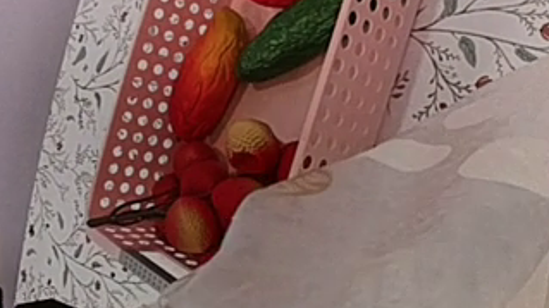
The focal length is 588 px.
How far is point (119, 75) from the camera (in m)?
0.602
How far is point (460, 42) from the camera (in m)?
0.353
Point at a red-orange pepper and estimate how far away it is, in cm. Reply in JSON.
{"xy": [207, 75], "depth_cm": 44.5}
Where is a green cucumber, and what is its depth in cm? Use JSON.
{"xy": [296, 27], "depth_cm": 39.0}
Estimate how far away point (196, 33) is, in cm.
47.7
